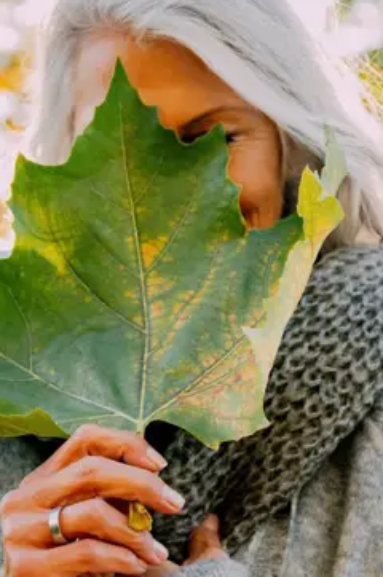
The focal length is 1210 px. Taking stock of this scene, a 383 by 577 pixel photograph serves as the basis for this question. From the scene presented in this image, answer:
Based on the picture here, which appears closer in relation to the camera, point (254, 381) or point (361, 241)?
point (254, 381)

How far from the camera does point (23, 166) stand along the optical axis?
111cm

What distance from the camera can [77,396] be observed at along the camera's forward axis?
43.8 inches

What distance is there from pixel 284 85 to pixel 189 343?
0.64 metres

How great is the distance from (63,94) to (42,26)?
0.15 metres

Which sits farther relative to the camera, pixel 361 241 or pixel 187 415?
pixel 361 241

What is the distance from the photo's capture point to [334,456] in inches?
61.3

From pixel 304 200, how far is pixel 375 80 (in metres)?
1.06

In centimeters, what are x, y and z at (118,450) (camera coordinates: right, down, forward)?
(-7, 15, 109)

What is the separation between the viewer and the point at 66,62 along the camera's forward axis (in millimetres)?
1746

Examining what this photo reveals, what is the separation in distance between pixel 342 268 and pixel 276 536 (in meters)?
0.35

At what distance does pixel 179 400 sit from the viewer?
1.10m

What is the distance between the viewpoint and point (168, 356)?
3.64 feet

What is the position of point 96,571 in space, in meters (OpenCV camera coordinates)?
(-0.09, 0.26, 1.12)

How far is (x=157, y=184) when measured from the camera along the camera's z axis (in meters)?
1.10

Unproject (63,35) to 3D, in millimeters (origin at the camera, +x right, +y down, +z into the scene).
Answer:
(-185, -364, 1739)

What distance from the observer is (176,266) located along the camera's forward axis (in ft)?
3.65

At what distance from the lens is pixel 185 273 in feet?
3.64

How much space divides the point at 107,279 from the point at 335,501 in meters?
0.55

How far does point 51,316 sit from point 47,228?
0.08 meters

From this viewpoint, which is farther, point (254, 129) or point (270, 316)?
point (254, 129)
